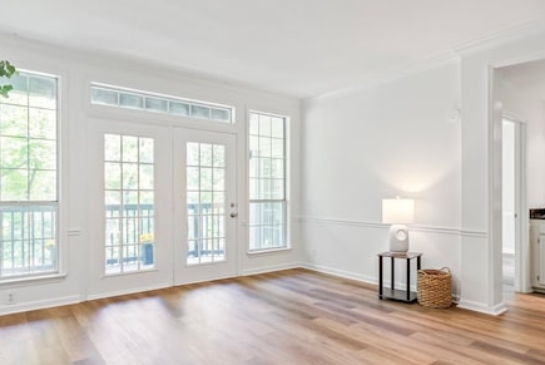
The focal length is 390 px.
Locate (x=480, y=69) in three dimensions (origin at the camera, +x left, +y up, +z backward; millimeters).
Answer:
(-2033, 1099, -3706)

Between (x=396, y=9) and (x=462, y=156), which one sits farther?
(x=462, y=156)

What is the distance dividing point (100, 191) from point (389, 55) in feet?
11.4

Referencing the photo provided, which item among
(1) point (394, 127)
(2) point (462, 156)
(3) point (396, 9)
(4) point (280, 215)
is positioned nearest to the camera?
(3) point (396, 9)

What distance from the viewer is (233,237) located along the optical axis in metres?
5.51

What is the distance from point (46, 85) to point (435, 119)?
412 cm

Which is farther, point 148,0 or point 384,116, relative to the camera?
point 384,116

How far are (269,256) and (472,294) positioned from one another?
116 inches

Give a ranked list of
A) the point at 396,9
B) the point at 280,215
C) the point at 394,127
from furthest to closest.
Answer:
the point at 280,215, the point at 394,127, the point at 396,9

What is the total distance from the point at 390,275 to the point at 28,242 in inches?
156

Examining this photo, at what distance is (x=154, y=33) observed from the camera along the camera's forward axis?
12.5 feet

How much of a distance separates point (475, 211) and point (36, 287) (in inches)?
175

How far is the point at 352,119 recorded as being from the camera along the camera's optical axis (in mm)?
5333

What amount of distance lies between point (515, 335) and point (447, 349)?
72cm

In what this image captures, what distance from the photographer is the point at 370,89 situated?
200 inches

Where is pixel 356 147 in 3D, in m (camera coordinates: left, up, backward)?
(-1.15, 0.47, -5.25)

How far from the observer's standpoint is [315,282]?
16.5ft

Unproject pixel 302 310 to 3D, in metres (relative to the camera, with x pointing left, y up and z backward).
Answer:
(-0.31, -1.27, -3.85)

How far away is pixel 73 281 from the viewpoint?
4335mm

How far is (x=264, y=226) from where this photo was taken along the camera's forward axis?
19.5 feet

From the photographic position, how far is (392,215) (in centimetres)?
428

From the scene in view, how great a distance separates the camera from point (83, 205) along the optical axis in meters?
4.41

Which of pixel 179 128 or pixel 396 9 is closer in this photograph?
pixel 396 9
